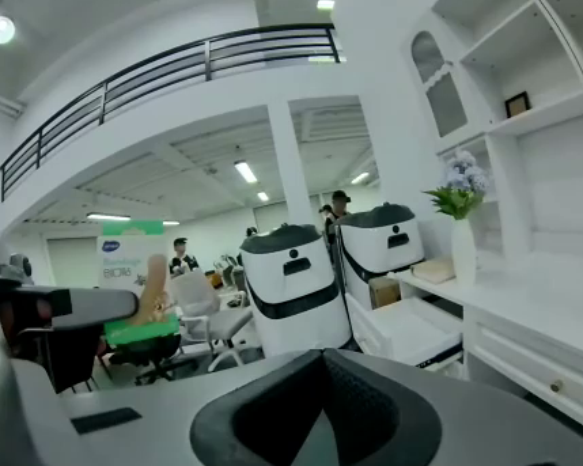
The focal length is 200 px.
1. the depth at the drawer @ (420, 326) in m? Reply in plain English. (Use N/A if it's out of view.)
The camera is 0.66 meters from the drawer @ (420, 326).
